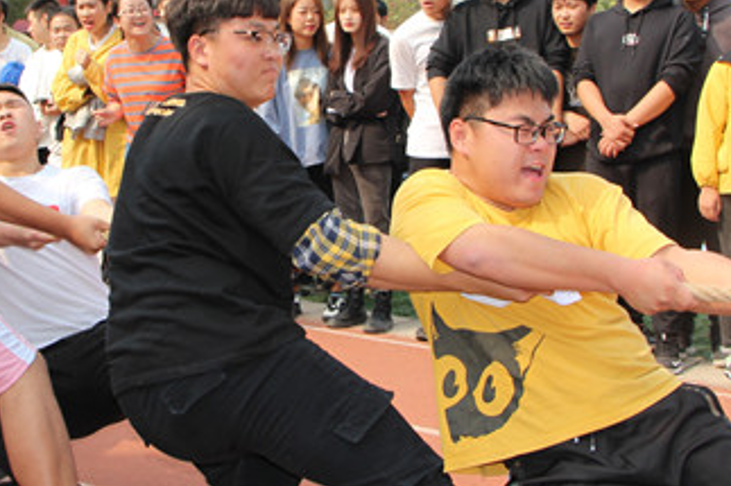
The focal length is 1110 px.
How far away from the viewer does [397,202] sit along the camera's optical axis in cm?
294

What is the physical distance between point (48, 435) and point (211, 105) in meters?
1.28

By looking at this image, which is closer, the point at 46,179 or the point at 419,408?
the point at 46,179

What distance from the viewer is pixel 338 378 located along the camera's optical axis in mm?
2981

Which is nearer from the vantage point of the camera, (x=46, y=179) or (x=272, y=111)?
(x=46, y=179)

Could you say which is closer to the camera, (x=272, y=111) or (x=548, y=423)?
(x=548, y=423)

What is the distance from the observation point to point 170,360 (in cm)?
290

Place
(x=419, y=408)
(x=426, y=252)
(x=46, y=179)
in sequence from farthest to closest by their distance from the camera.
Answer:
(x=419, y=408) → (x=46, y=179) → (x=426, y=252)

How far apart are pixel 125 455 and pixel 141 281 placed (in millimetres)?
2423

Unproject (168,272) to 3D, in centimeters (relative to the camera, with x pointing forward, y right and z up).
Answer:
(290, -52, -8)

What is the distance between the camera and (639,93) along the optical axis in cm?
630

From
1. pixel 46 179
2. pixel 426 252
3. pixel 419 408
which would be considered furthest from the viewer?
pixel 419 408

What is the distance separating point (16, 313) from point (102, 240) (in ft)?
2.32

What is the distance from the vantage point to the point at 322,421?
2.89 m

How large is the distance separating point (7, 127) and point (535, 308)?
7.30 ft

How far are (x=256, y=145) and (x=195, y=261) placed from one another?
36 cm

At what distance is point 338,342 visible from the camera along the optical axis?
7135 millimetres

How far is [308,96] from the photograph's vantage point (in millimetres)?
7464

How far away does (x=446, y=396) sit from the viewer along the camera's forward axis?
2.94 meters

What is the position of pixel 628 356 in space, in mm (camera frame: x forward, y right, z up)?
(2845, 648, -276)

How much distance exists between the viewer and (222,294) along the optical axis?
289cm

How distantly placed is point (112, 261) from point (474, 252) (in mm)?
1058

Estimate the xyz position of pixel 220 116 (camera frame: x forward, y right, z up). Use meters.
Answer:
(2.80, -0.37, 0.32)
